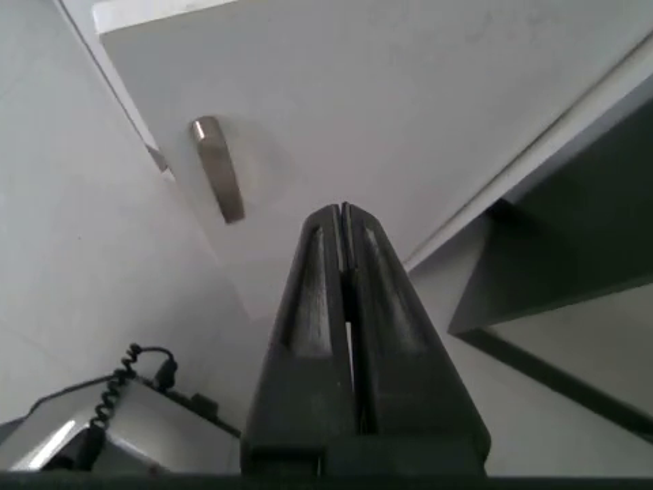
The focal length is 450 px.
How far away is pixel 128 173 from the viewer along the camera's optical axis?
99.7 cm

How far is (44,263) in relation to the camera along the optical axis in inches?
37.25

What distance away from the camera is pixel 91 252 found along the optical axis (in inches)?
37.26

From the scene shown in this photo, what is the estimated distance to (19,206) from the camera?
964mm

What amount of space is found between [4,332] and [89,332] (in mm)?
182

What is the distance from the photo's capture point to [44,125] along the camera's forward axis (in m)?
1.024

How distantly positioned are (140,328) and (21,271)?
0.302 m

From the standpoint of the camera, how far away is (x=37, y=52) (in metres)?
1.077

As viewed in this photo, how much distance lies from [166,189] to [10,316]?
428 millimetres

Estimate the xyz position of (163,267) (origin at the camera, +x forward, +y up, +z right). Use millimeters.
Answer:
(947, -49, -354)

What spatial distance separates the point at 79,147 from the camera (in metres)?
1.011

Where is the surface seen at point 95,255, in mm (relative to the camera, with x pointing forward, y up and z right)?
(947, -22, -504)

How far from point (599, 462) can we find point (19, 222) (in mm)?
1314

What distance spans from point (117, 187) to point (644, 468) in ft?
4.132

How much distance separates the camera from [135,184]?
0.990 metres

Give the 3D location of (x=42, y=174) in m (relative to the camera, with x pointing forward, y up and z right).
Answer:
(0.987, 0.161, -0.651)

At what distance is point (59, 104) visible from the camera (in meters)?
1.041

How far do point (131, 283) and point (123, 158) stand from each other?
0.968 feet
